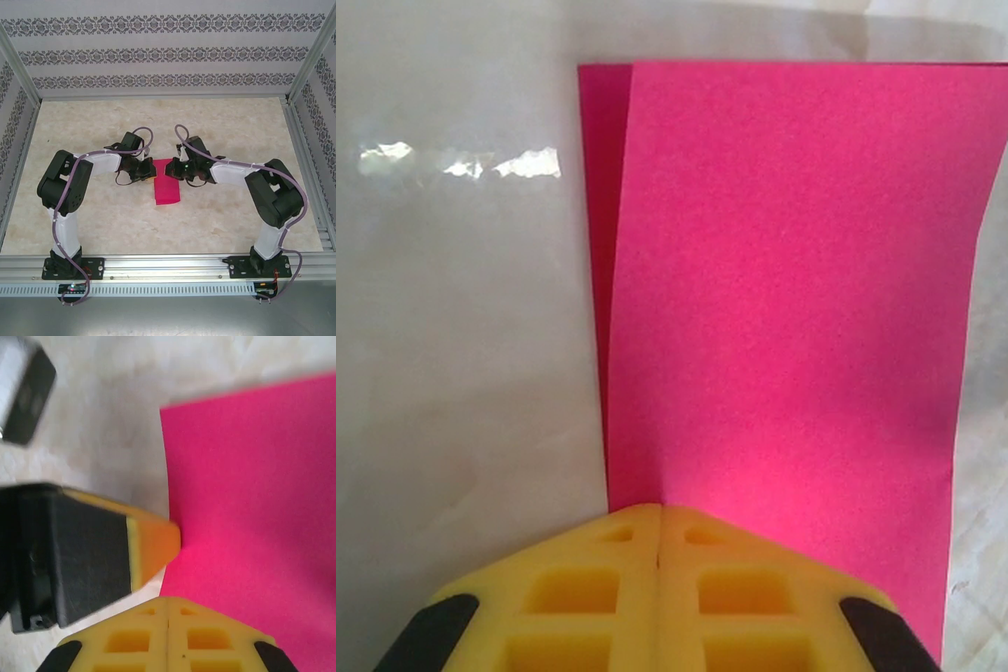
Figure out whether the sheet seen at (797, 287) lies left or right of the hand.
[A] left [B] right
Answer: B
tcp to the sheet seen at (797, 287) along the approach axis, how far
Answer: 1.7 cm
